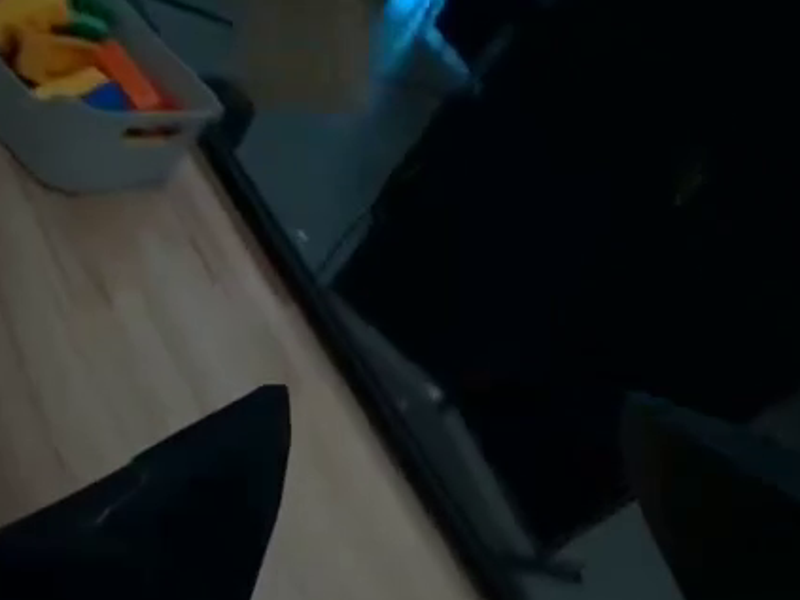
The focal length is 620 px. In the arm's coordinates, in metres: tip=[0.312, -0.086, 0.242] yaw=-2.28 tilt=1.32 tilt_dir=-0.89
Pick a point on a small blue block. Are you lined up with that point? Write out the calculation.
Small blue block: at (106, 97)
Going straight down, the gripper lands: below the picture
Offset right in the picture ≈ -0.146 m
Offset up in the picture ≈ 0.373 m
Picture right, in the arm's axes = (cos(yaw), sin(yaw)) = (cos(-2.28), sin(-2.28)) = (-0.651, -0.759)
Picture up, in the arm's axes = (-sin(yaw), cos(yaw)) = (0.759, -0.651)
Move = offset right × picture right + offset up × picture up = -0.146 × (-0.651, -0.759) + 0.373 × (0.759, -0.651) = (0.378, -0.132) m
New position = tip + move = (0.312, -0.086) + (0.378, -0.132) = (0.690, -0.218) m
Length of the move = √(0.378² + (-0.132)²) = 0.400 m
Lined up (within 0.02 m)? 0.400 ≥ 0.02, so no
